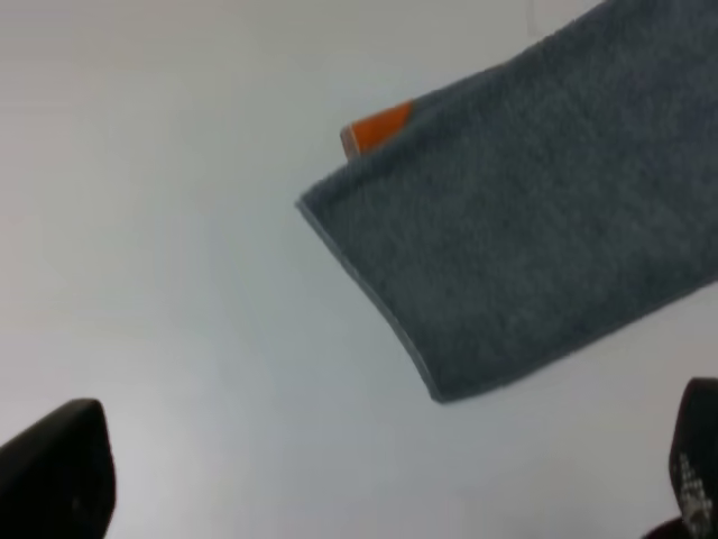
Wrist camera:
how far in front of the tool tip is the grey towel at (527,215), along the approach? about 242 millimeters
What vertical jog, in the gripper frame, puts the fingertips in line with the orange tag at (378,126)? up 3 millimeters
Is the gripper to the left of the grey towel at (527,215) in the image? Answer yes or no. yes
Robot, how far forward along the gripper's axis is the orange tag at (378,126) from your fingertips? about 275 millimeters
